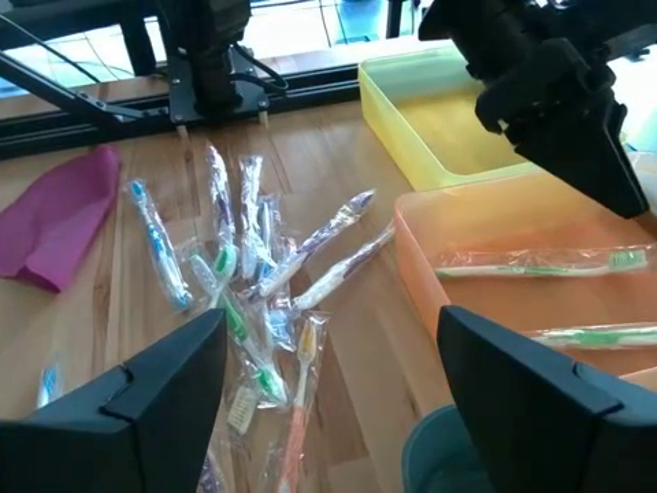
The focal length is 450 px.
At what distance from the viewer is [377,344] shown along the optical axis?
1.134 ft

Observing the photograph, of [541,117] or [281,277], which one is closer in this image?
[541,117]

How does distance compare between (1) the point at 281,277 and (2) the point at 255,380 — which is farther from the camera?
(1) the point at 281,277

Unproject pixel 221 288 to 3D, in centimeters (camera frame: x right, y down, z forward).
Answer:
(-9.1, 3.5, 37.1)

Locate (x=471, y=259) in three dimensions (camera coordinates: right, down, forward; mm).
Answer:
(125, 11, 398)

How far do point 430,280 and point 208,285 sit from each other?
0.186 m

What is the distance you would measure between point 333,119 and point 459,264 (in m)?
0.279

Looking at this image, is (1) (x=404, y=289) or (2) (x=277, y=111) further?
(2) (x=277, y=111)

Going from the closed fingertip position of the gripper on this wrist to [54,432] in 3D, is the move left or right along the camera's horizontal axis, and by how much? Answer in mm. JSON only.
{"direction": "left", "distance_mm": 29}

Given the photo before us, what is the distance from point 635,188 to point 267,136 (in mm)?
395

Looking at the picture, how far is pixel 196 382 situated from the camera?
0.079 meters

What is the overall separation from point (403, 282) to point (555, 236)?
15.7 cm

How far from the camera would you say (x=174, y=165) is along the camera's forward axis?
51.2 cm

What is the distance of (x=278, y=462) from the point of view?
0.918 feet

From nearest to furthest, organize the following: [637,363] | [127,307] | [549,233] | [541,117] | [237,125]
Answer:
[541,117], [637,363], [127,307], [549,233], [237,125]

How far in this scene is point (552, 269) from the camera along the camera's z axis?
0.389 metres

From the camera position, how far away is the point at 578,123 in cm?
26.9

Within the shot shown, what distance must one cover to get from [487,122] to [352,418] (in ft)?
0.681

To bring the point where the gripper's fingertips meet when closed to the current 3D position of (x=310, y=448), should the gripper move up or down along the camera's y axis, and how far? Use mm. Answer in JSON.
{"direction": "down", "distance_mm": 114}

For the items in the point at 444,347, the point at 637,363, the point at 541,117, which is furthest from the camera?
the point at 637,363

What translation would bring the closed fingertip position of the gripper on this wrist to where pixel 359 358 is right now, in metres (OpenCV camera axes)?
(0.020, 0.066, 0.227)

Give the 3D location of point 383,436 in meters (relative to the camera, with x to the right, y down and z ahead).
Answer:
(0.036, 0.126, 0.296)

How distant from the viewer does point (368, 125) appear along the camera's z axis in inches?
22.15

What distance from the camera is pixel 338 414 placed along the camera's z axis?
1.004ft

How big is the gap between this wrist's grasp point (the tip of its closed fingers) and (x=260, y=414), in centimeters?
21.7

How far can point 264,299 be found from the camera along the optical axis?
35.1cm

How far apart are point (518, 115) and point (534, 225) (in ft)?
0.673
